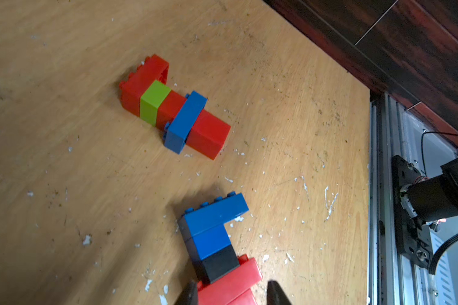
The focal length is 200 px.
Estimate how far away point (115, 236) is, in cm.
17.9
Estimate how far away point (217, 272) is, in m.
0.17
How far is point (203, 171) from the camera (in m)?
0.24
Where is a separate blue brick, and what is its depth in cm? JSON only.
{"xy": [179, 128], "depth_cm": 21.1}
